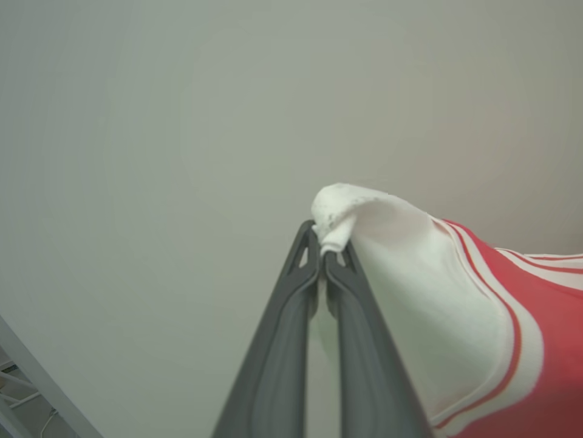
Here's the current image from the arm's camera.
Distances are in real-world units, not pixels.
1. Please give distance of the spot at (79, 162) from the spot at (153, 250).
0.133 m
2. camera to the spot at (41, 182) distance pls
0.361 m
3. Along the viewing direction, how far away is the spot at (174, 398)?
0.428 m
